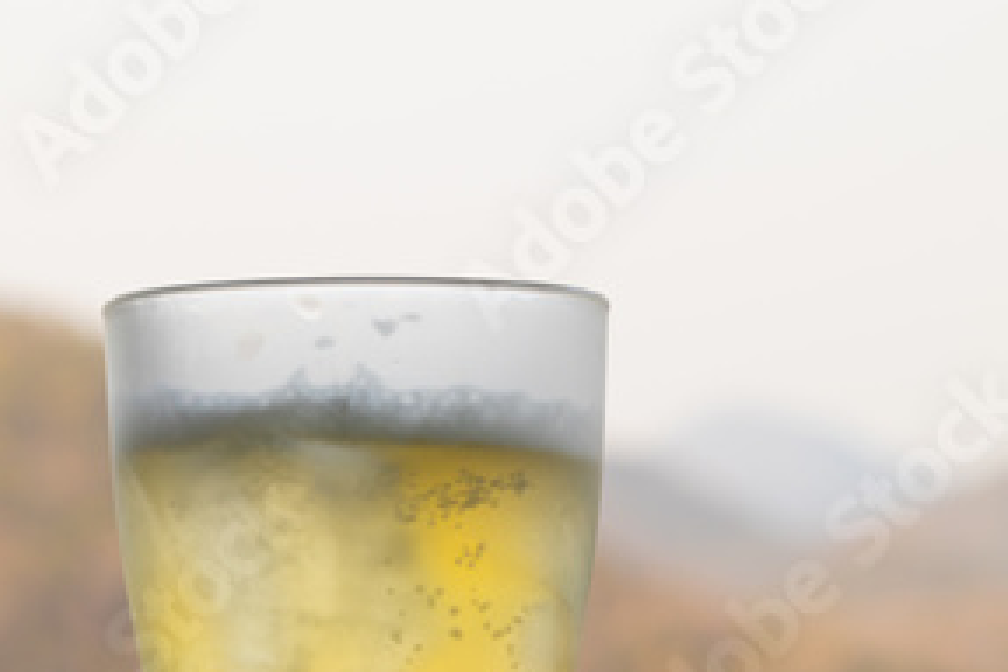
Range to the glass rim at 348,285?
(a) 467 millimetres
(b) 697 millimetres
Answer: (b) 697 millimetres
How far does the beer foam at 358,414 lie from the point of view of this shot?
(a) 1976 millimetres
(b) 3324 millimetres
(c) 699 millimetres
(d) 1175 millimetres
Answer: (c) 699 millimetres
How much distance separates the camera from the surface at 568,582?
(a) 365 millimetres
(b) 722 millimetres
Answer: (b) 722 millimetres
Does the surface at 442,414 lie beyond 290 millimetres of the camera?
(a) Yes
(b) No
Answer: (a) Yes
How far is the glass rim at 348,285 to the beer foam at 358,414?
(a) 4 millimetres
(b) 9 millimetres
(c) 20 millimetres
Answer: (c) 20 millimetres
